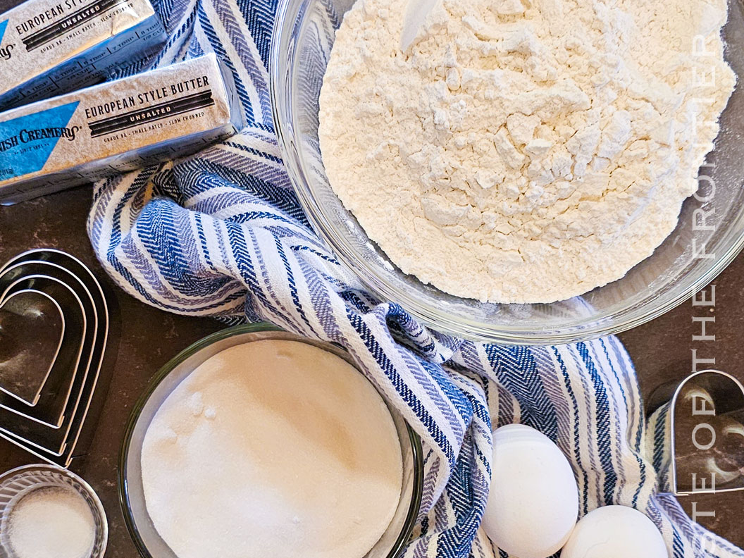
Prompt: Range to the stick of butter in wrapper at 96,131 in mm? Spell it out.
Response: Four hundred sixteen millimetres.

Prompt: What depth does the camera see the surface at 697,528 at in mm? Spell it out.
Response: Four hundred sixty-one millimetres.

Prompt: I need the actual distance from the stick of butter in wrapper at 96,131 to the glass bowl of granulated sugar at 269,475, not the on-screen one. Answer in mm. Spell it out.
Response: One hundred sixty-one millimetres.

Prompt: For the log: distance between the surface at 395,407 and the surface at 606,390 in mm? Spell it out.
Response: Ninety-nine millimetres.

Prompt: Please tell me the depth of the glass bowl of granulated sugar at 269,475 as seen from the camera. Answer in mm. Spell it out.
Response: Four hundred twenty-nine millimetres.

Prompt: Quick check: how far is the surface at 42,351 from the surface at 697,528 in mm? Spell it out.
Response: Three hundred nine millimetres.

